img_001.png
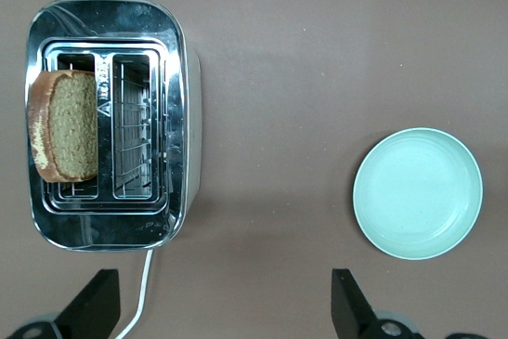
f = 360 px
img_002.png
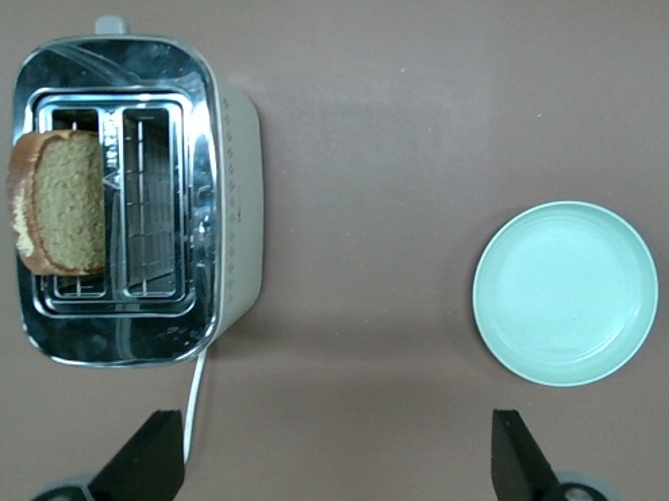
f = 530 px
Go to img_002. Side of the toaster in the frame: left.
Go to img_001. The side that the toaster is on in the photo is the left.
